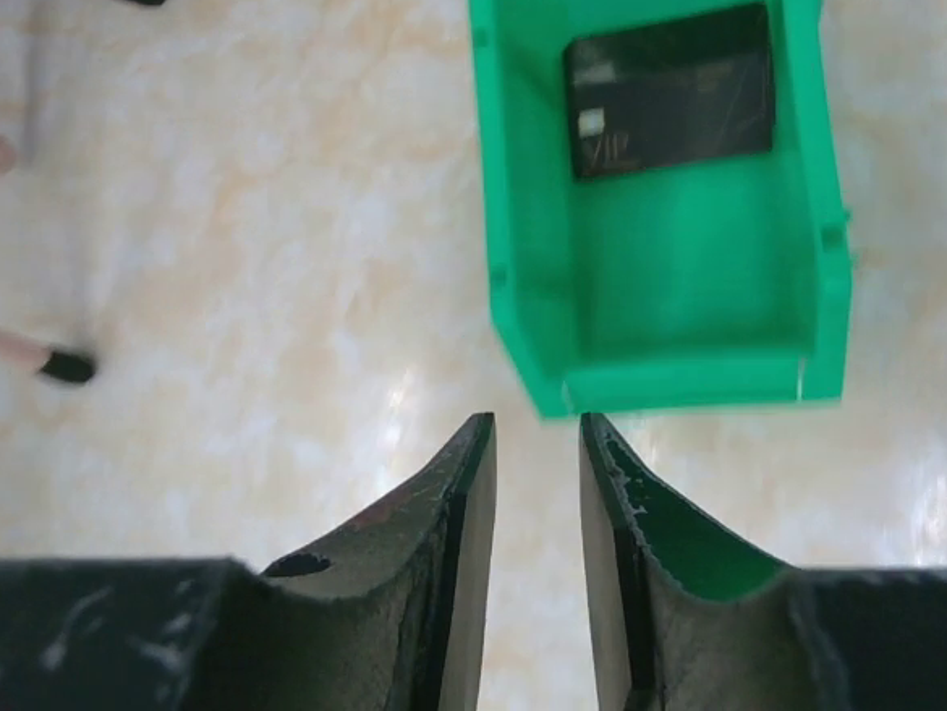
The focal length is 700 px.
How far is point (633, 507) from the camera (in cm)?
9.2
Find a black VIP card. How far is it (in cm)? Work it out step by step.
Location: (672, 80)
Opposite edges: (660, 25), (682, 163)
Size in pixels = √((682 − 660)² + (163 − 25)²) = 140 px
True size ≈ 5.9 cm
Distance from the camera = focal length × true size / size in pixels = 700 × 5.9 / 140 = 29.5 cm
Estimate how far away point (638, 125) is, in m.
0.307
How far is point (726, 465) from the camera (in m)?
0.305
